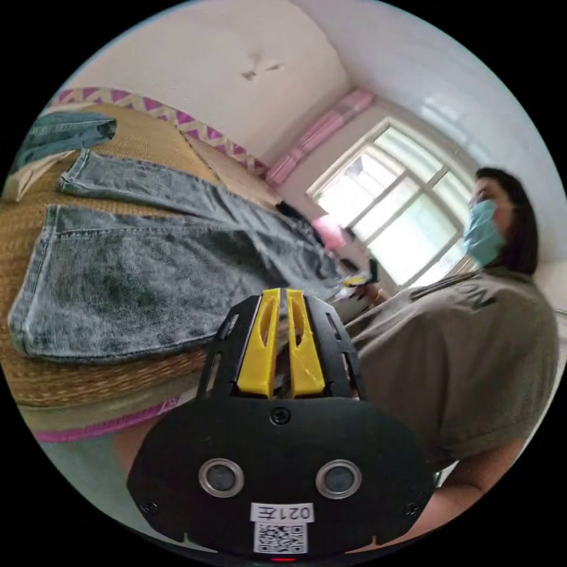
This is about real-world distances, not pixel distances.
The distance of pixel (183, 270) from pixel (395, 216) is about 2.56 m.
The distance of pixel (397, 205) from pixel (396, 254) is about 0.70 m.
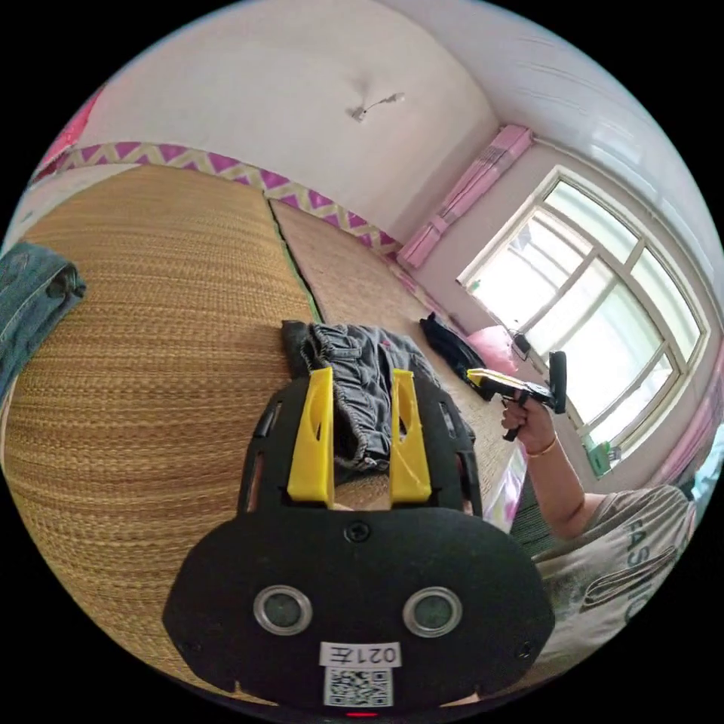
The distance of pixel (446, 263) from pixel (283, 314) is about 2.17 m.
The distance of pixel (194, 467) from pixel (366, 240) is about 2.52 m.
